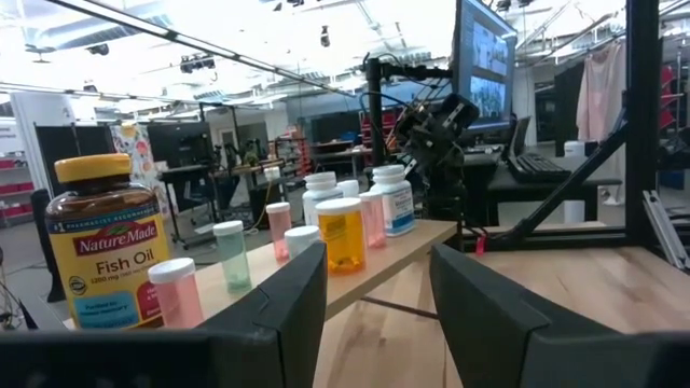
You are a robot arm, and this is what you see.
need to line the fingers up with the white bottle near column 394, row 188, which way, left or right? right
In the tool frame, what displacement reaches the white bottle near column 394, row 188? right by 0.044 m, down by 0.079 m, forward by 0.306 m
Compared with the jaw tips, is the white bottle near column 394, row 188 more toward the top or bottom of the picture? top
